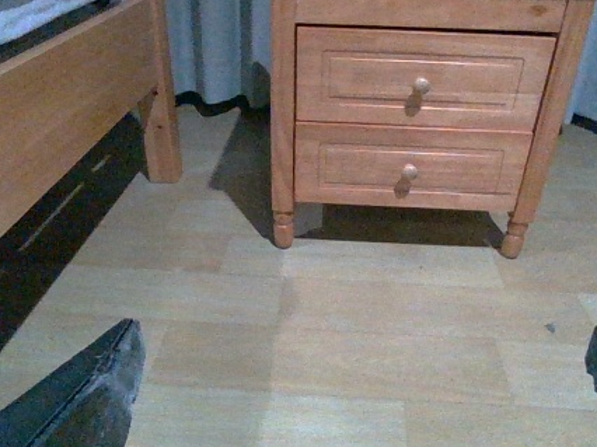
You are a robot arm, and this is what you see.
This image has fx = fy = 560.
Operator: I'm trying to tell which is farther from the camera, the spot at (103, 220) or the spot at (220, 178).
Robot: The spot at (220, 178).
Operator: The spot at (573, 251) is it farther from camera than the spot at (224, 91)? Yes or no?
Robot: No.
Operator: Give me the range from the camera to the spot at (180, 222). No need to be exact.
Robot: 1061 millimetres.
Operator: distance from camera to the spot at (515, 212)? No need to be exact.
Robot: 922 millimetres.
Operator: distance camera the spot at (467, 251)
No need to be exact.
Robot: 1000 millimetres.
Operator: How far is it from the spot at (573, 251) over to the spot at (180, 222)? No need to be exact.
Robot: 726 millimetres.
